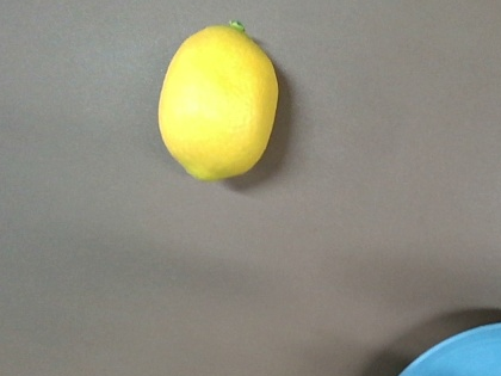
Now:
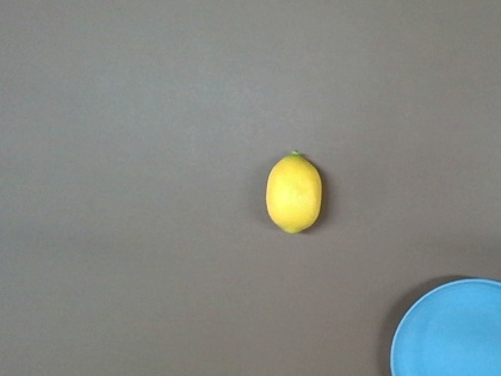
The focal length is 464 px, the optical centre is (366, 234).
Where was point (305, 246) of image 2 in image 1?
[230, 213]
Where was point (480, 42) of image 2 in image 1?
out of view
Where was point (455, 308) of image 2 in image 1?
[493, 375]
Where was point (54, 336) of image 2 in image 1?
out of view
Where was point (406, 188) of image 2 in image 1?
[438, 135]
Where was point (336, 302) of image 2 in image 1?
[275, 330]
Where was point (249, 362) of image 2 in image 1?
out of view
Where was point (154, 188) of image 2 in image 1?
out of view
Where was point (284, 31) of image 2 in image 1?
out of view
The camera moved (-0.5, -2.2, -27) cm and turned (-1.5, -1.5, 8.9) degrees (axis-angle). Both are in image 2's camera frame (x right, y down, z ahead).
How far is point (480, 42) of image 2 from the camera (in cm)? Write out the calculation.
Same point in image 1: out of view, so can't triangulate
Depth by eye ≈ 54.0 cm
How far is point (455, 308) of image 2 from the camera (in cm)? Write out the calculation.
Same point in image 1: (493, 375)
Lens distortion: small
Corrected for the turn = (493, 375) rotated by (1.5, 1.5, -8.9) degrees = (525, 341)
Shift in x = 525 − 455 = 70 px
Pixels from centre = 525 − 366 = 159 px
Depth = (focal length × move right − pixels from centre × move ahead) / shift = (464 × (-0.5) − 159 × (-27)) / 70 = (-232 − (-4293)) / 70 = 4061 / 70 = 58.0 cm
